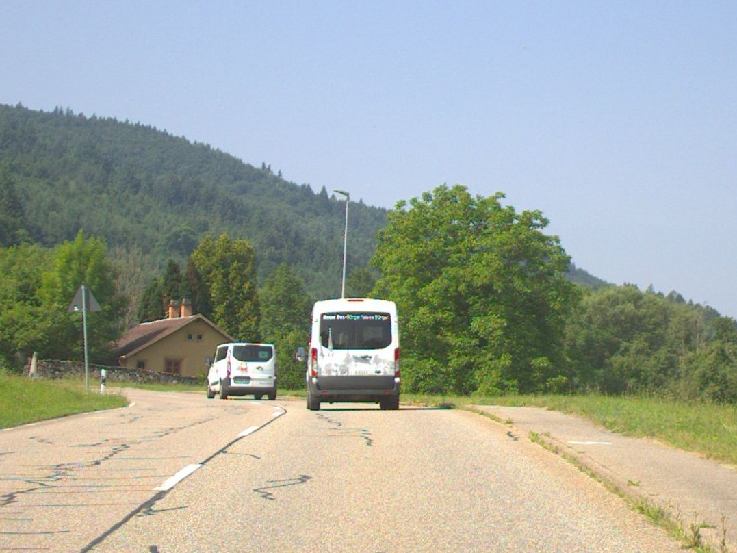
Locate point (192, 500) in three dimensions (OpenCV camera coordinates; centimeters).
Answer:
(-139, 175, 1847)

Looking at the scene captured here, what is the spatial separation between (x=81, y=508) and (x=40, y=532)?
1.90 m

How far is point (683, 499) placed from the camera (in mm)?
17560

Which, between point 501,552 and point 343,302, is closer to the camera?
point 501,552

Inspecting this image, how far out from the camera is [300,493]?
1929 cm

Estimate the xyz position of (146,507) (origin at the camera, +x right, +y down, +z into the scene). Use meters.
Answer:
(-1.67, 1.73, 17.63)

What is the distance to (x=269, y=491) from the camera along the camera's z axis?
64.1 ft

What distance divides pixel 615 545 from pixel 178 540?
2.80 m

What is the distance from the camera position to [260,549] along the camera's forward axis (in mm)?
14524

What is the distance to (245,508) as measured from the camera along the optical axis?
1767 cm

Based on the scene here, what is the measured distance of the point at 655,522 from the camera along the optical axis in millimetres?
16346

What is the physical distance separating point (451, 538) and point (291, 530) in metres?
1.21

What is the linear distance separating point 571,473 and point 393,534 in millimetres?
6646

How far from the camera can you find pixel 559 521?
16439mm

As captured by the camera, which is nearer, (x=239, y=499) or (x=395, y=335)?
(x=239, y=499)

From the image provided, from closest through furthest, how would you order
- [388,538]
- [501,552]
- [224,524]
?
[501,552]
[388,538]
[224,524]

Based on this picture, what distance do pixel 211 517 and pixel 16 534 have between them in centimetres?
189

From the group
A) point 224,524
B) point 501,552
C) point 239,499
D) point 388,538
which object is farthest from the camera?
point 239,499

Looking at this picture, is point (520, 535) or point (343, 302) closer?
point (520, 535)

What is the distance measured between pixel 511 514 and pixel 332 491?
2854mm

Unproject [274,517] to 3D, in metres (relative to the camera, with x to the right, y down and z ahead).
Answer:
(-0.68, 1.73, 16.95)

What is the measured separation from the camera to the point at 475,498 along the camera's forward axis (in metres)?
18.7

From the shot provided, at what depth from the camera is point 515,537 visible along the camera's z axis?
15.3 meters
